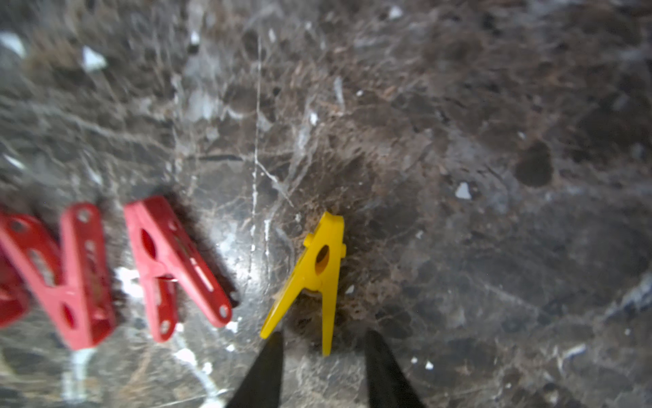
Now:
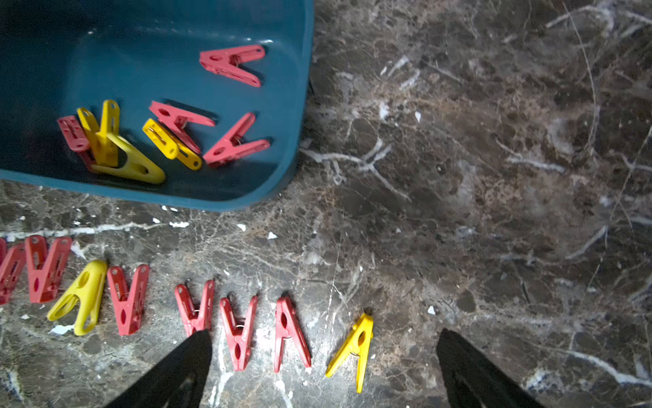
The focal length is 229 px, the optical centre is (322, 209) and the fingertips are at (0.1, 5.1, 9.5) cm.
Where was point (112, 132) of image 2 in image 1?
out of view
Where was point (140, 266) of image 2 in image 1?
out of view
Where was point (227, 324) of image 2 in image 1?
[27, 269]
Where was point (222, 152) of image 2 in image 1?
out of view
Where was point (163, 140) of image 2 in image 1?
out of view
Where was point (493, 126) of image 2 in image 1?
out of view
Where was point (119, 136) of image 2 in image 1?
out of view
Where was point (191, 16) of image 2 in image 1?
out of view
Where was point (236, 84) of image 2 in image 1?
out of view
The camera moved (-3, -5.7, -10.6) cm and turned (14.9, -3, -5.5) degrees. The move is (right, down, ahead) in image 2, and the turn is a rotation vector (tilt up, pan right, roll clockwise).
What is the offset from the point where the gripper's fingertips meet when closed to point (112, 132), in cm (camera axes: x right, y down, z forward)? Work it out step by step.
In image 1: out of view, so can't triangulate
Estimated depth ≈ 20.2 cm
Right of the camera ≈ -18.5 cm
Down from the camera ≈ -6.3 cm
Offset = (right, down, depth) - fingertips = (-18.5, -6.3, 20.2) - (0.1, 5.1, 9.5) = (-18.6, -11.4, 10.7) cm
Is that point where the fingertips would close? no
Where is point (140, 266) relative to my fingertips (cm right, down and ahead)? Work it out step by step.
In image 1: out of view, so can't triangulate
Estimated depth ≈ 19.9 cm
Right of the camera ≈ -15.9 cm
Down from the camera ≈ 4.6 cm
Offset = (right, down, depth) - fingertips = (-15.9, 4.6, 19.9) - (0.1, 5.1, 9.5) = (-16.0, -0.5, 10.4) cm
Is that point where the fingertips would close? no
